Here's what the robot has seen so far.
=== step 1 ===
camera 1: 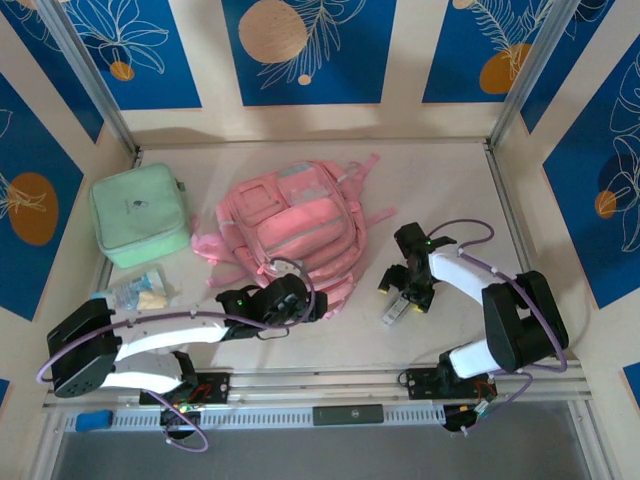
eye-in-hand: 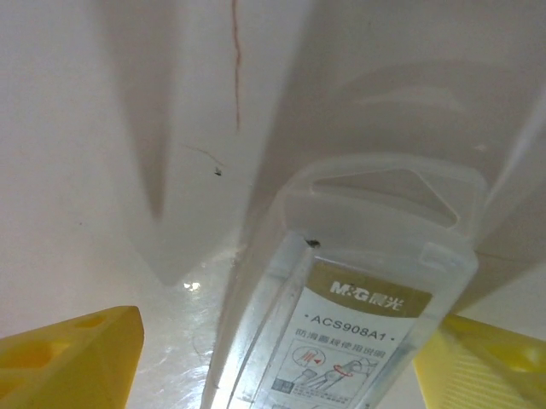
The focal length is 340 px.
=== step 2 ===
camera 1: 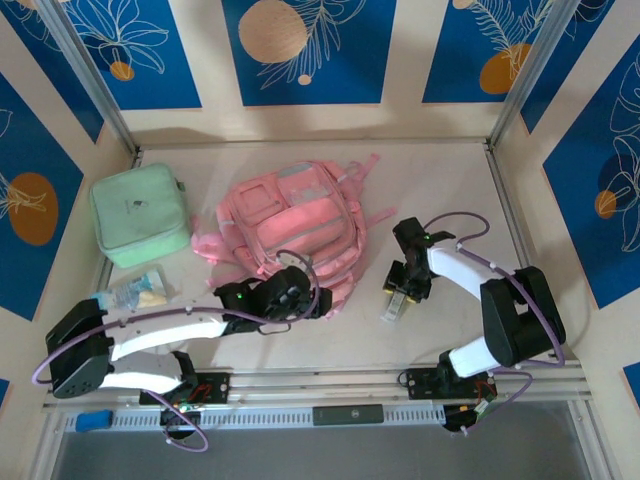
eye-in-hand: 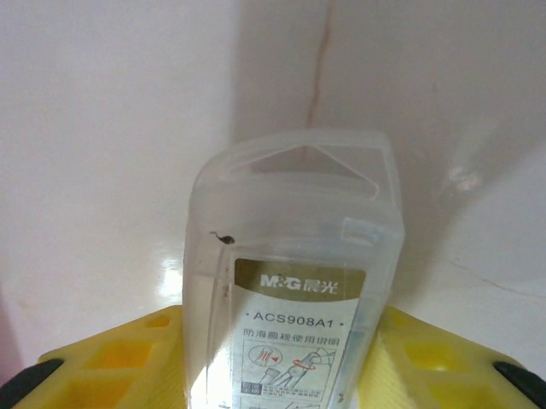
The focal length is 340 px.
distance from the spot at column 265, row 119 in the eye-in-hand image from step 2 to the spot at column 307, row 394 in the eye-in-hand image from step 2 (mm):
65
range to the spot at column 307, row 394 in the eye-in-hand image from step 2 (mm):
77
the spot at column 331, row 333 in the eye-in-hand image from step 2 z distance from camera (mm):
71
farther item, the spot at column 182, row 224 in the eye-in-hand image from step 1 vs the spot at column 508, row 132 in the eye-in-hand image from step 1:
spot at column 182, row 224 in the eye-in-hand image from step 1
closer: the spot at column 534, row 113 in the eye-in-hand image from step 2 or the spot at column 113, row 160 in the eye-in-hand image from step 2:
spot at column 534, row 113 in the eye-in-hand image from step 2
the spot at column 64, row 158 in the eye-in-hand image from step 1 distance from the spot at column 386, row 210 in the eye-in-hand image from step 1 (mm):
75
